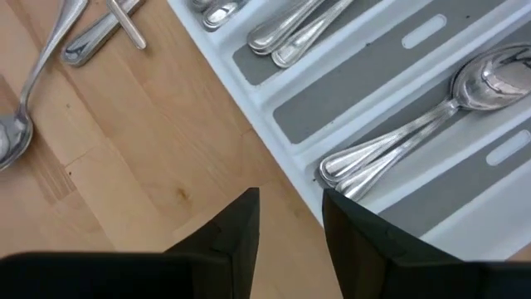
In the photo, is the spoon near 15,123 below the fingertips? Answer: No.
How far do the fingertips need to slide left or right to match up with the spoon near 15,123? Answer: Close to 21.6 cm to the left.
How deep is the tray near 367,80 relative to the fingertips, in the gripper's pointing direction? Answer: Close to 12.9 cm.
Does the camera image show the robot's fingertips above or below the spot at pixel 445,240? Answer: In the camera image, the robot's fingertips are above the spot at pixel 445,240.
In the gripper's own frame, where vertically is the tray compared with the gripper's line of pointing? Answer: Should be 3.3 cm up.
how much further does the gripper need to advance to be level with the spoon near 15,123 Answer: 11.6 cm forward.
